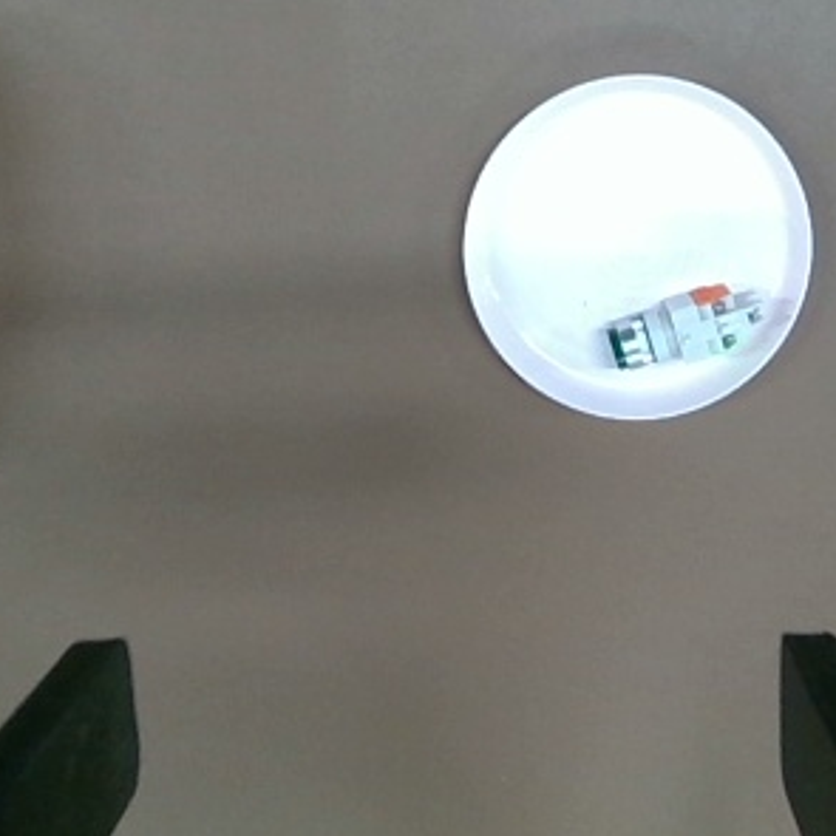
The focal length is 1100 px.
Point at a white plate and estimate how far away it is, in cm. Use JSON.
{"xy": [633, 194], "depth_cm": 58.8}
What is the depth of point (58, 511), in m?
0.625
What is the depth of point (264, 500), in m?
0.622
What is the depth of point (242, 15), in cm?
58.8
